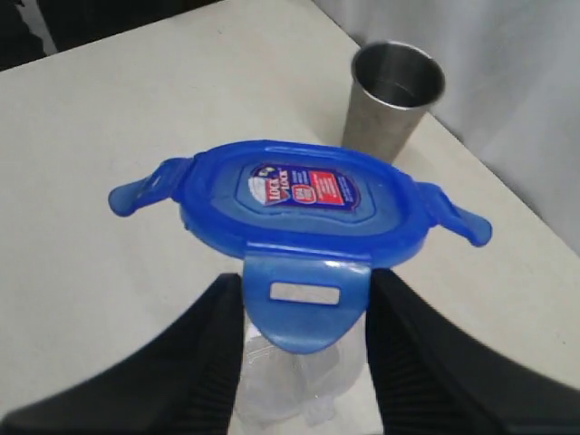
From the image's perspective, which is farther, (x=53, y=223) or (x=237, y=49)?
(x=237, y=49)

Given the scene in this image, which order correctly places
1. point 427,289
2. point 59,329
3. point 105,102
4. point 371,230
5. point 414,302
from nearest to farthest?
1. point 414,302
2. point 371,230
3. point 59,329
4. point 427,289
5. point 105,102

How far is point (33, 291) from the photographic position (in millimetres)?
383

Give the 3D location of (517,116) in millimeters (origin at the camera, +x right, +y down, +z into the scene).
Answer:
(232, -84, 459)

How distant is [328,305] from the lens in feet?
0.377

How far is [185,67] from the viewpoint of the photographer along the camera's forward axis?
536mm

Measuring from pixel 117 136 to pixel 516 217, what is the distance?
432 millimetres

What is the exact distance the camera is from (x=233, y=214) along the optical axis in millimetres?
116

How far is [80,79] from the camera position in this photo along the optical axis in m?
0.509

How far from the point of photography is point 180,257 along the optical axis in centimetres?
41.3

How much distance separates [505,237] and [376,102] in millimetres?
210

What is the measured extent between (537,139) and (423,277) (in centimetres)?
18.3

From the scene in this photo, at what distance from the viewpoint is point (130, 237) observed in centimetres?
41.8

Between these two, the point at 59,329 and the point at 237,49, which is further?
the point at 237,49

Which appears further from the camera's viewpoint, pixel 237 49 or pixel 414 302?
pixel 237 49

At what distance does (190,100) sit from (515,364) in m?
0.484

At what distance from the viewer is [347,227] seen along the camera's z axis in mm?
119

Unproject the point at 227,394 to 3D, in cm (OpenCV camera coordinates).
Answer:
(-1.3, 4.3, 9.8)

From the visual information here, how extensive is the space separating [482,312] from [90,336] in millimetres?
349

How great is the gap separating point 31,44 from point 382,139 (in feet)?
1.617

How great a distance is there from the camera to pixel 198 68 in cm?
53.7

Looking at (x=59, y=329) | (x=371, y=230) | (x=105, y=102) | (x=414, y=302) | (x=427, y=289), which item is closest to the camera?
(x=414, y=302)

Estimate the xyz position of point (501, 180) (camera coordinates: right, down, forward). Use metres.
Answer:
(0.242, -0.021, 0.513)
